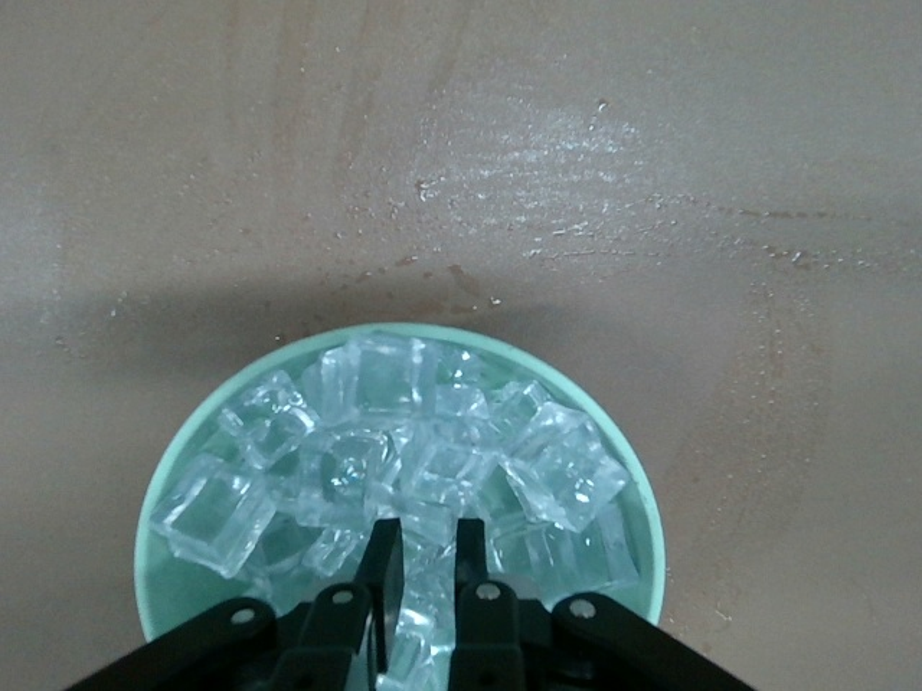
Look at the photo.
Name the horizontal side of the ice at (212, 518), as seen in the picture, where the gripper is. Right.
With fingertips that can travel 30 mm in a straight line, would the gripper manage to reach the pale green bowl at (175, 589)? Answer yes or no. No.
